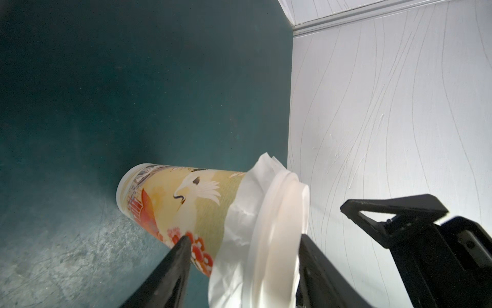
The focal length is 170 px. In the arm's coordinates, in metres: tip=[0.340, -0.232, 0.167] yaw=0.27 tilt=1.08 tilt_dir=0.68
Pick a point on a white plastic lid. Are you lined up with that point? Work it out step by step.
White plastic lid: at (281, 213)
Spot straight below the gripper: (244, 247)
Error right in the image ≈ 0.007 m
Error up in the image ≈ 0.020 m
Image right, in the arm's axes = (cos(yaw), sin(yaw)) = (cos(0.27), sin(0.27)) = (0.964, 0.267)
Image up, in the arm's axes = (-sin(yaw), cos(yaw)) = (-0.267, 0.964)
Move = error right × image right + error up × image up = 0.007 × (0.964, 0.267) + 0.020 × (-0.267, 0.964) = (0.001, 0.021) m
Target = tip + move = (0.340, -0.232) + (0.001, 0.021) = (0.341, -0.211) m
Distance to move = √(0.001² + 0.021²) = 0.021 m
Lined up (within 0.02 m)? 0.021 ≥ 0.02, so no
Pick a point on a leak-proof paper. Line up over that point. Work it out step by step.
Leak-proof paper: at (239, 213)
Spot straight below the gripper: (244, 247)
Error right in the image ≈ -0.003 m
Error up in the image ≈ 0.019 m
Image right, in the arm's axes = (cos(yaw), sin(yaw)) = (cos(0.27), sin(0.27)) = (0.964, 0.267)
Image up, in the arm's axes = (-sin(yaw), cos(yaw)) = (-0.267, 0.964)
Move = error right × image right + error up × image up = -0.003 × (0.964, 0.267) + 0.019 × (-0.267, 0.964) = (-0.008, 0.018) m
Target = tip + move = (0.340, -0.232) + (-0.008, 0.018) = (0.332, -0.214) m
Distance to move = √((-0.008)² + 0.018²) = 0.01970 m
Already lined up (within 0.02 m)? 0.01970 < 0.02, so yes
